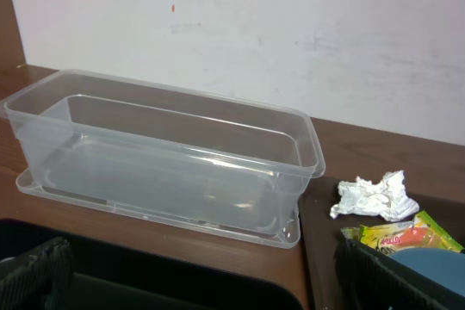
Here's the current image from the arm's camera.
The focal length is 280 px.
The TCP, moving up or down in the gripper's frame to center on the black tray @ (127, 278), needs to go 12.5 centimetres down.
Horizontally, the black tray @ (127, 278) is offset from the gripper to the left.
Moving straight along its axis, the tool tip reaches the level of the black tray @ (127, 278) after 9.5 centimetres.
